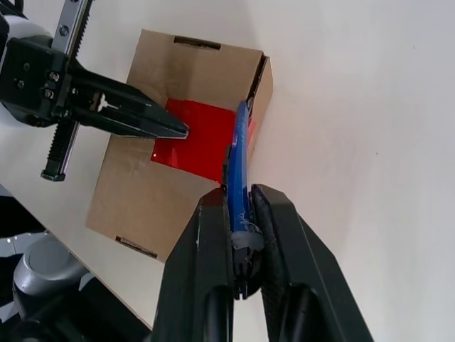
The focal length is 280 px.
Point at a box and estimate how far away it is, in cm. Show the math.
Pixel: (144, 201)
Opposite edges: (149, 255), (212, 42)
Apparent span = sqrt((212 - 149)**2 + (255 - 42)**2) = 222 px
Real span ~ 13.8 cm
Distance from the camera = focal length * real span / apparent span = 280 * 13.8 / 222 = 17.4 cm
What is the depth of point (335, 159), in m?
0.225
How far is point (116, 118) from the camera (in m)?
0.166
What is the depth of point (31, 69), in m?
0.147
